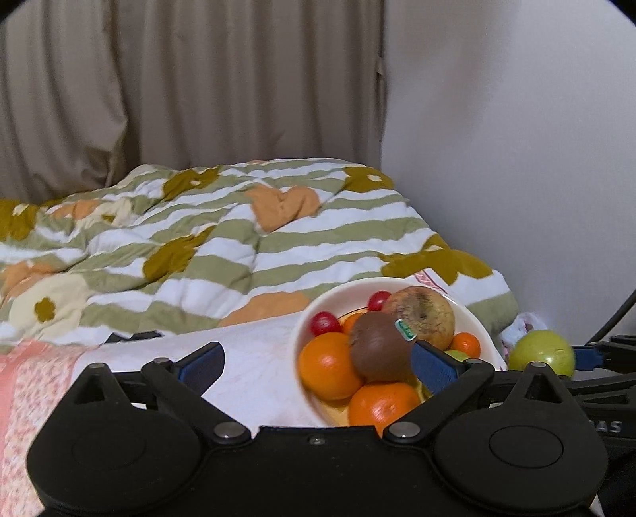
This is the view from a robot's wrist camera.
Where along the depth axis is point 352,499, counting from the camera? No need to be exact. Estimated at 4 cm.
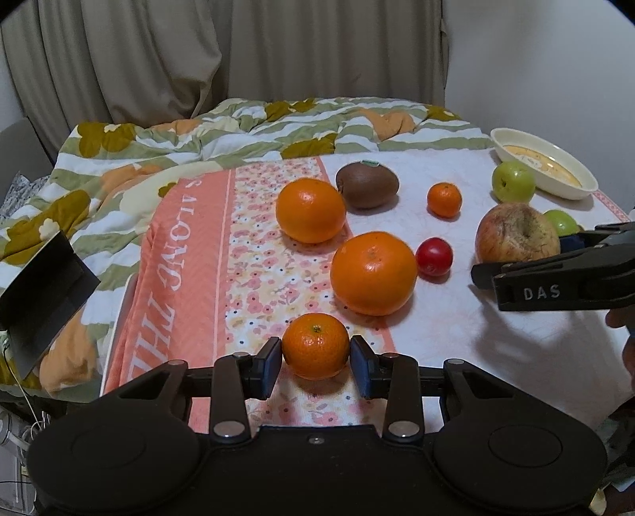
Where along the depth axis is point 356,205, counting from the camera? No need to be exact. Estimated at 27 cm.
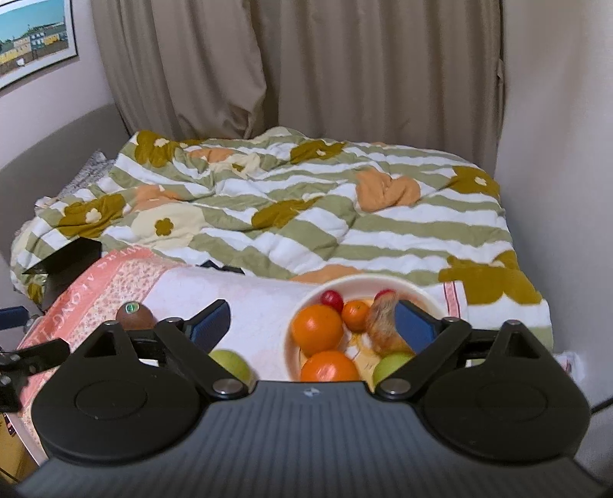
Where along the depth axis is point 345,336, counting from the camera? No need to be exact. Estimated at 33 cm.
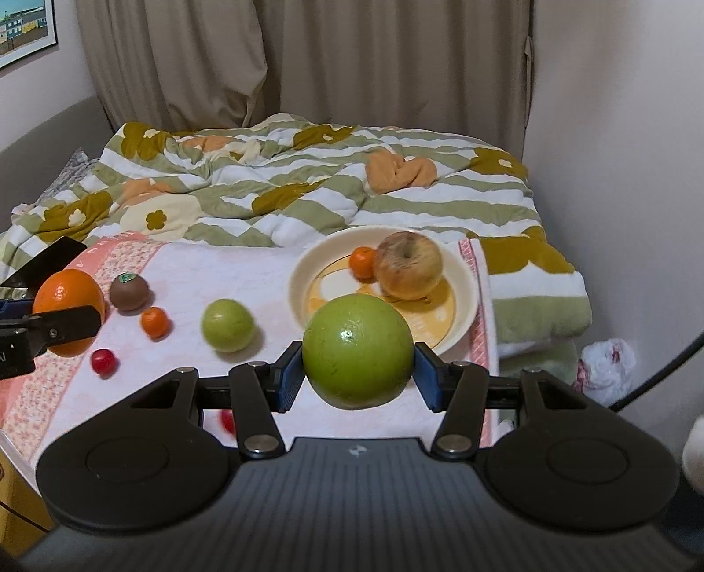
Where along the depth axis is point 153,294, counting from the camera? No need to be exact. Estimated at 38 cm.
